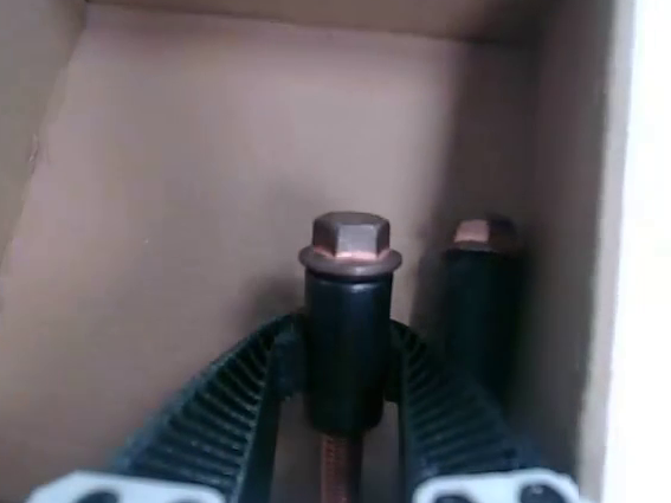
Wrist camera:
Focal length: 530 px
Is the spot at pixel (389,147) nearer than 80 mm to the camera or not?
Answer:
No.
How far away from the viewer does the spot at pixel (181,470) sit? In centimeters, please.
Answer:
Somewhere near 8.6 cm.
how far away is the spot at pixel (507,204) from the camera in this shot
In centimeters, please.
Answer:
Around 15.2 cm.
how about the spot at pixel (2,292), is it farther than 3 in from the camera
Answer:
Yes.
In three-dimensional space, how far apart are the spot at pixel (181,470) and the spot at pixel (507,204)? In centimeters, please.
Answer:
Roughly 11.1 cm in a straight line.
